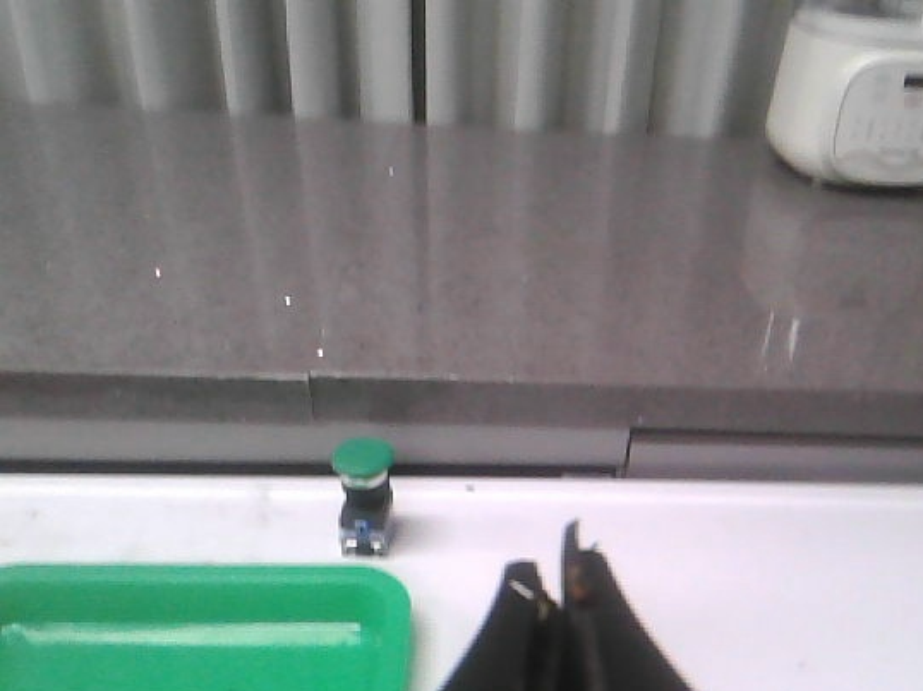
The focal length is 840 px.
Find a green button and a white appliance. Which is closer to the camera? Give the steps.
Green button: at (362, 455), depth: about 52.8 cm
White appliance: at (877, 95), depth: about 87.2 cm
Depths: 52.8 < 87.2
Closer: green button
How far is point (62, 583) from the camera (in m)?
0.487
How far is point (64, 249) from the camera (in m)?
0.695
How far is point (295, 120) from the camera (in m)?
1.052
